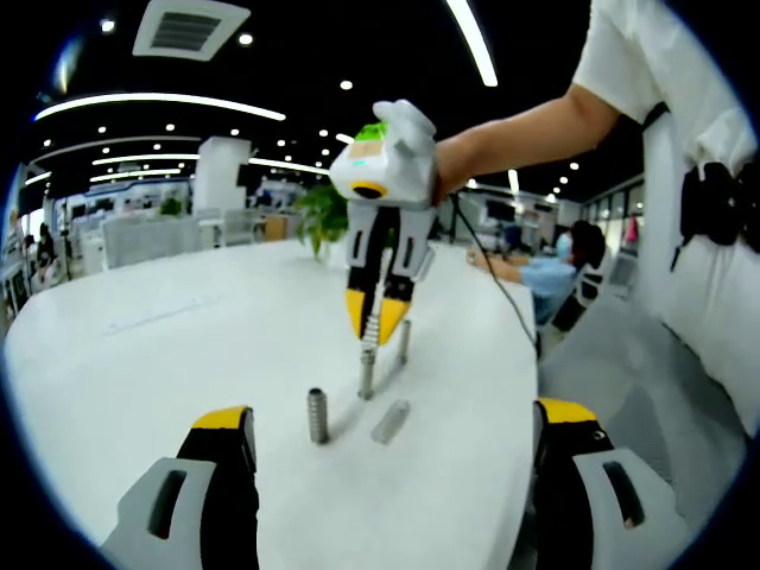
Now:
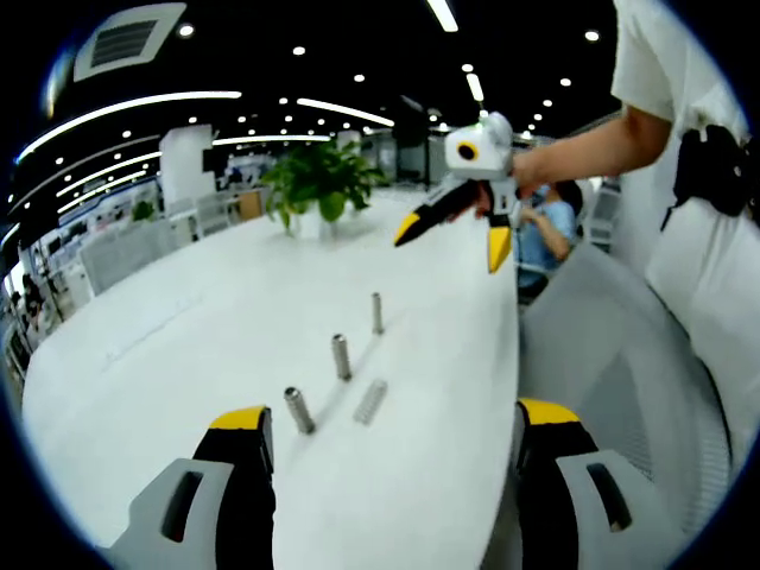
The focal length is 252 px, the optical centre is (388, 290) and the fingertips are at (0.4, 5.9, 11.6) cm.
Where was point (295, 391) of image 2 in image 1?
[320, 393]
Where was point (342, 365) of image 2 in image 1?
[366, 382]
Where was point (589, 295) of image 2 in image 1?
[607, 336]
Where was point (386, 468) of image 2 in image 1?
[403, 487]
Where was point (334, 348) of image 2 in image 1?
[365, 363]
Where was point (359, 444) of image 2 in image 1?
[376, 462]
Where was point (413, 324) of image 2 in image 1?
[439, 358]
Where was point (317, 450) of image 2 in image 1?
[332, 462]
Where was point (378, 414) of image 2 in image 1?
[398, 436]
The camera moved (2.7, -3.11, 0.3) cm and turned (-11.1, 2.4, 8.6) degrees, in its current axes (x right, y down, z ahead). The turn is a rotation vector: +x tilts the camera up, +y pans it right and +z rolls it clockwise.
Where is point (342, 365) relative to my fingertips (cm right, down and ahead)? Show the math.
In image 1: (366, 382)
Lens distortion: small
Without the rotation = (366, 382) rotated by (11.1, -2.4, -8.6) degrees = (367, 333)
Shift in y = 333 − 365 = -32 px
Pixels from centre = 333 − 290 = 43 px
Depth = (focal length × move down − pixels from centre × move ahead) / shift = (252 × (-3.11) − 43 × 0.3) / (-32) = (-783.72 − 12.9) / (-32) = -796.62 / (-32) = 24.9 cm
Right of the camera ≈ -4.7 cm
Down from the camera ≈ 7.7 cm
Offset = (right, down, depth) − fingertips = (-4.7, 7.7, 24.9) − (0.4, 5.9, 11.6) = (-5.1, 1.8, 13.3) cm
Would closing now pinch that exact spot? no
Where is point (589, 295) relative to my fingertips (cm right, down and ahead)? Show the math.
In image 1: (607, 336)
Lens distortion: too large to triangulate
Depth ≈ 22.9 cm
Right of the camera ≈ 23.8 cm
Down from the camera ≈ 0.6 cm
Offset = (right, down, depth) − fingertips = (23.8, 0.6, 22.9) − (0.4, 5.9, 11.6) = (23.4, -5.3, 11.3) cm
Would closing now pinch that exact spot? no
